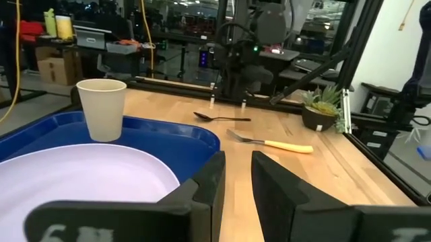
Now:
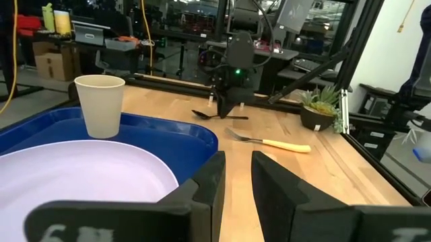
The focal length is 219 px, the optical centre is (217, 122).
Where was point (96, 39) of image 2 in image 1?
[97, 43]
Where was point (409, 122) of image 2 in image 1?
[412, 121]
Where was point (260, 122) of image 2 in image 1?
[262, 123]
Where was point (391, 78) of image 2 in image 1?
[393, 77]
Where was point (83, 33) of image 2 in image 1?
[85, 38]
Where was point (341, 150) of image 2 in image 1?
[343, 150]
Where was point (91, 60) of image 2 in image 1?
[93, 64]
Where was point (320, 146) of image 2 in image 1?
[323, 147]
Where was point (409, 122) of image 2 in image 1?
[412, 120]
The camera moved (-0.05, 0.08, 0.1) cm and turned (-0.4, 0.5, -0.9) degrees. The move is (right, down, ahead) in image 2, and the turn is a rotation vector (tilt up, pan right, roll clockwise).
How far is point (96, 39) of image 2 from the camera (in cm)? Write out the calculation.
In image 1: (97, 43)
Lens distortion: small
With the camera's turn undone = (97, 43) rotated by (0.4, -0.5, 0.9) degrees = (95, 39)
Parallax in x = 95 - 96 = -1 px, too small to triangulate
Estimated depth ≈ 197.7 cm
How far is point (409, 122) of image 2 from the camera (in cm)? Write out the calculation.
In image 1: (412, 121)
Lens distortion: small
With the camera's turn undone = (412, 121) rotated by (0.4, -0.5, 0.9) degrees = (409, 123)
Parallax in y = 123 - 122 = 1 px, too small to triangulate
Estimated depth ≈ 95.3 cm
